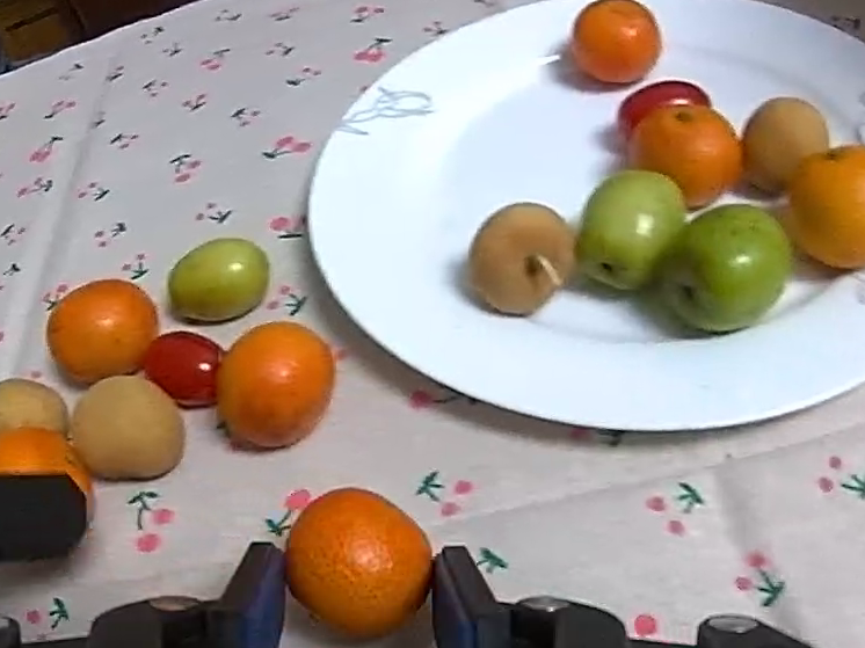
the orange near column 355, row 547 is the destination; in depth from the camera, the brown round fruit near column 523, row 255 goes closer
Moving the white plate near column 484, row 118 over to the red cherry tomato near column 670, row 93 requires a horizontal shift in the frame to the right.
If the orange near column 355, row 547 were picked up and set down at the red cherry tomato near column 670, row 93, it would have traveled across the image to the right.
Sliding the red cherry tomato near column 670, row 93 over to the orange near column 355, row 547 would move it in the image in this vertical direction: down.
